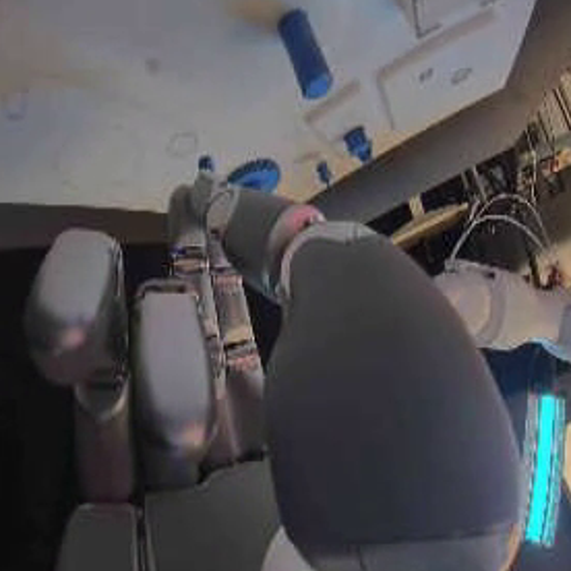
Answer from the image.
> what is distance between the point at (294, 92) and the point at (284, 185)
In millimetres, please.
Around 150 millimeters.
> What is the depth value of the point at (425, 40) (millimetres)?
Around 168 millimeters.
> Please determine how far apart the point at (425, 40) and the point at (425, 133) are. In millimetres, please.
Around 191 millimeters.
> How much distance lies between the point at (143, 125) and the point at (507, 325), point to point (millimetres)?
Around 479 millimeters.
> Distance from camera to the point at (284, 185): does it exceed 700 millimeters? Return a boolean.
False
> please estimate depth for the point at (143, 125)
In millimetres, please.
Around 155 millimeters.
> Is the point at (294, 92) further back in the scene than the point at (507, 325)? Return a boolean.
False
